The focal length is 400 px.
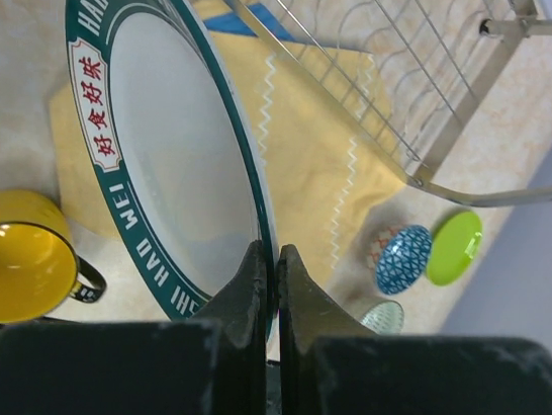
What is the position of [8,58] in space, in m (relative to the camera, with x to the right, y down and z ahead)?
(-0.216, -0.120, 0.311)

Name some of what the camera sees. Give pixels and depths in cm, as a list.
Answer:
- white dark-rimmed ceramic plate (177, 149): 19.5 cm

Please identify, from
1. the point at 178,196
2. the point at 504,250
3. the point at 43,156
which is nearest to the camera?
the point at 178,196

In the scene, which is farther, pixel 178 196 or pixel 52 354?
pixel 178 196

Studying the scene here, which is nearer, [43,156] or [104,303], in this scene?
[43,156]

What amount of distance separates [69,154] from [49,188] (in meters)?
0.038

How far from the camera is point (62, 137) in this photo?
346mm

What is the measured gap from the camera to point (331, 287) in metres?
0.614

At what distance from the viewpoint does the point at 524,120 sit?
72.8 centimetres

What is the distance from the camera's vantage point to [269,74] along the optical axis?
410 millimetres

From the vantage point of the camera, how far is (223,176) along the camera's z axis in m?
0.179

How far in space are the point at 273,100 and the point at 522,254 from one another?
0.701m

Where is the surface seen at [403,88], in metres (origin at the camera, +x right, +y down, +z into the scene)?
(0.177, -0.165, 0.544)

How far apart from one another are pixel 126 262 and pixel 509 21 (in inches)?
23.41

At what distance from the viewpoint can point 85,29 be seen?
0.601 feet

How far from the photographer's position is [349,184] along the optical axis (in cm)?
52.8

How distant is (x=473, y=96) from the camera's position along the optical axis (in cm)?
52.8
